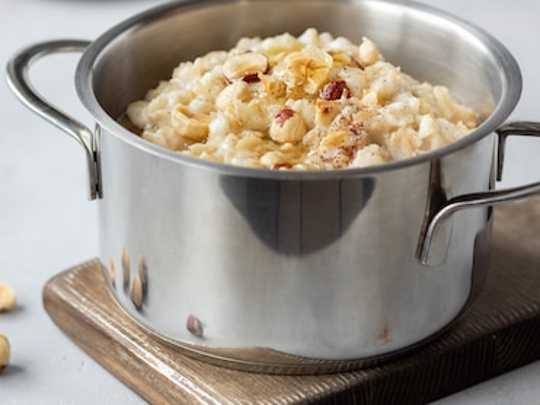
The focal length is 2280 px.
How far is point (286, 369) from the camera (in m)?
0.664
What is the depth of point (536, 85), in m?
0.887
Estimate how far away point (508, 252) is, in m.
0.725
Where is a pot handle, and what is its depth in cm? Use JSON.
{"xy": [48, 108], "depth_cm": 69.6}
